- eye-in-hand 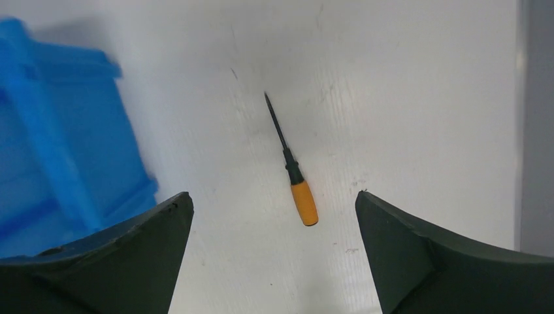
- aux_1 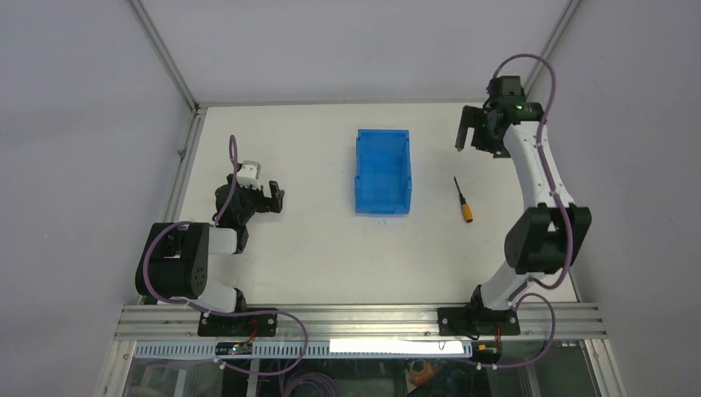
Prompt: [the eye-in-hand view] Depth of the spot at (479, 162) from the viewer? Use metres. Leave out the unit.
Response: 0.33

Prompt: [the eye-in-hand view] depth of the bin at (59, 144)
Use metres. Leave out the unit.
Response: 0.22

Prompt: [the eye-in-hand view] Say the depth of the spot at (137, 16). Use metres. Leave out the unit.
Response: 0.30

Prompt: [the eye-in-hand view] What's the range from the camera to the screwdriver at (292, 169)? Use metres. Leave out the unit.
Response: 0.33

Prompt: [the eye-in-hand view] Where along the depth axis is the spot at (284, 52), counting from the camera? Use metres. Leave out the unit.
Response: 0.31

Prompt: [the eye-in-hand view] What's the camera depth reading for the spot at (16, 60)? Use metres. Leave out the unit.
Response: 0.20

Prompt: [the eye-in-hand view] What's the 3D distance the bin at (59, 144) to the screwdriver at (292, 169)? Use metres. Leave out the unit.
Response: 0.22

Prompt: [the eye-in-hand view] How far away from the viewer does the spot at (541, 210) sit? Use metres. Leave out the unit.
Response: 0.34

